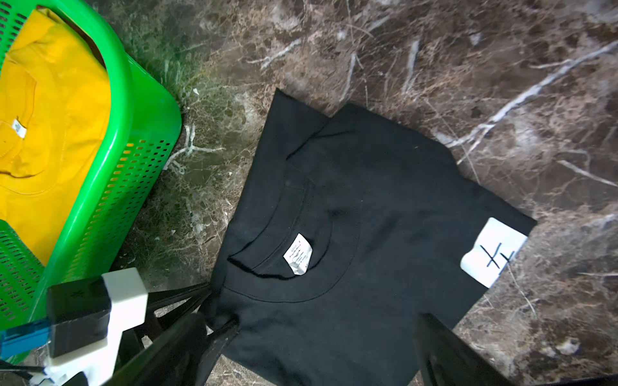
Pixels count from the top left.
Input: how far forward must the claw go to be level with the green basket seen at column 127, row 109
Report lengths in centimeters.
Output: Around 10.6 cm forward.
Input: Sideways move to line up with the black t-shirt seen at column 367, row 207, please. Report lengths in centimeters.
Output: Roughly 5.6 cm to the right.
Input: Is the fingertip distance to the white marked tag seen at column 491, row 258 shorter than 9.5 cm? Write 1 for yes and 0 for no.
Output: 0
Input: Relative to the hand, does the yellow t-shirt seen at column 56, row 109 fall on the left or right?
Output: Left, that's it.
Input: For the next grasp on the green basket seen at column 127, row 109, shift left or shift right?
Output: I'd say left.
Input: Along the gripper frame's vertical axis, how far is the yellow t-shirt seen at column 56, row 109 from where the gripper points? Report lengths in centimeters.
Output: In the gripper's frame, the vertical correction needed to align with the yellow t-shirt seen at column 56, row 109 is 6.3 cm up.
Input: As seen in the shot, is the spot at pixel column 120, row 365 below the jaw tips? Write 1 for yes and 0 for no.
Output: 1.
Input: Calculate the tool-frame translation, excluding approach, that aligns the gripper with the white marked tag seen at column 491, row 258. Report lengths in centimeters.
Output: It's 15.2 cm to the right and 3.3 cm down.
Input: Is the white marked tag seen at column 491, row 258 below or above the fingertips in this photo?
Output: In the photo, the white marked tag seen at column 491, row 258 is above the fingertips.
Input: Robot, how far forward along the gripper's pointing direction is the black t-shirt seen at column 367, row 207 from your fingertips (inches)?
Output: It's 4.5 in.
